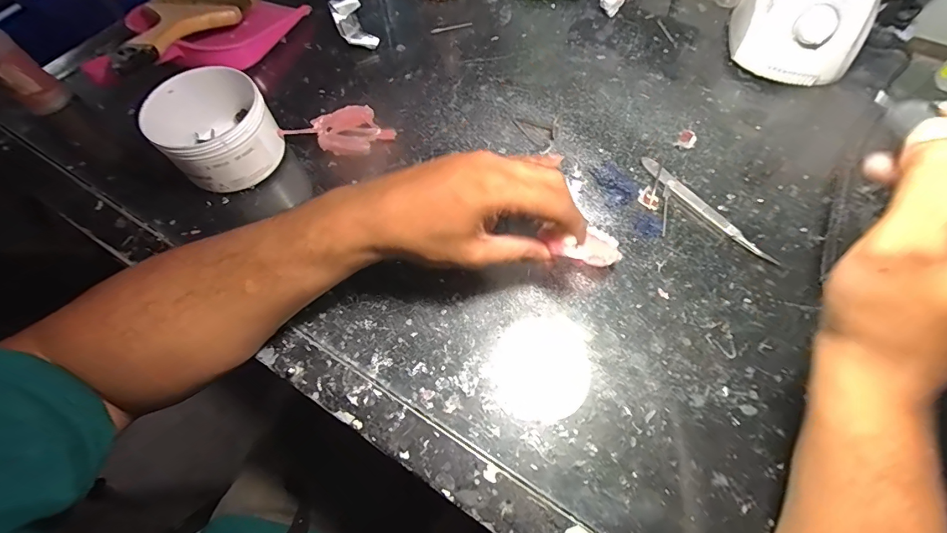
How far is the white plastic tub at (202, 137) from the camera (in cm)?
36.6
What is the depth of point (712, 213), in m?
0.352
